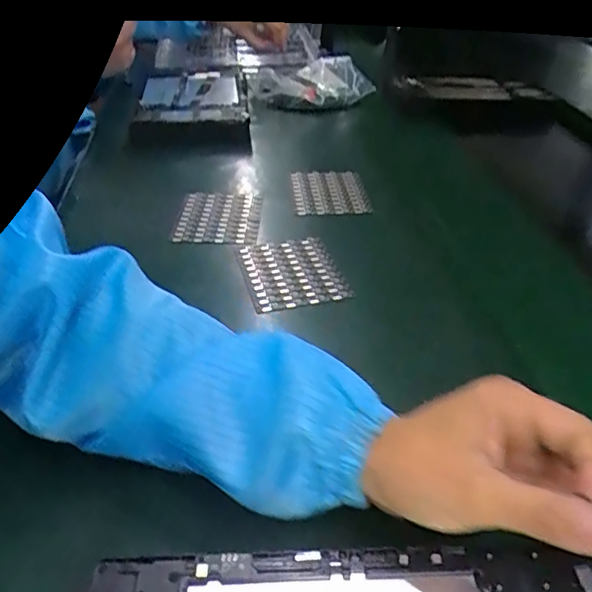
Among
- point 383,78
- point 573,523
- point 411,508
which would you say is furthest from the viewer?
point 383,78

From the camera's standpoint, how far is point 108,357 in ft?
1.037

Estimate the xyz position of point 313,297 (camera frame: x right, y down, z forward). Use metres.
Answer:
(0.014, 0.002, 0.468)

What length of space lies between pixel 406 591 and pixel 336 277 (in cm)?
24.6

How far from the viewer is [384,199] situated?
95.7 cm

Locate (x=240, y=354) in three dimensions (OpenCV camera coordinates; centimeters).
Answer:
(-3.0, 3.2, 30.8)

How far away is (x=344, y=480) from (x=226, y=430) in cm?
6.3

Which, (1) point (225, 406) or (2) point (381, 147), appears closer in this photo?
(1) point (225, 406)

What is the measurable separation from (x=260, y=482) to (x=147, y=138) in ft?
2.079

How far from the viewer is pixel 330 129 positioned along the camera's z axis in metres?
0.871

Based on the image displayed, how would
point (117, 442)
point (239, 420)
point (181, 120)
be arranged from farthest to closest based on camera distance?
1. point (181, 120)
2. point (117, 442)
3. point (239, 420)

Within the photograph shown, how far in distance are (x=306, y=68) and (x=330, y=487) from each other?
2.598ft

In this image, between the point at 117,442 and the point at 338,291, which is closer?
the point at 117,442

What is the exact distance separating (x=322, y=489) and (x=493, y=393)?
9.5cm

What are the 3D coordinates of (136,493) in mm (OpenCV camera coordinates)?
(-93, 115, 331)

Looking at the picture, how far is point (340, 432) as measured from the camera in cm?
27.1

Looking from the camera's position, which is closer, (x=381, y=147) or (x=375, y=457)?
(x=375, y=457)

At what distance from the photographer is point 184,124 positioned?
772mm

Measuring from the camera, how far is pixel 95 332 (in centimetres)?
32.2

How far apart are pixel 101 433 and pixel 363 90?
729 mm

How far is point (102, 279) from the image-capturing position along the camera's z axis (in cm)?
34.4

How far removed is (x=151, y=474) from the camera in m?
0.337

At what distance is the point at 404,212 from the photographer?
37.45 inches
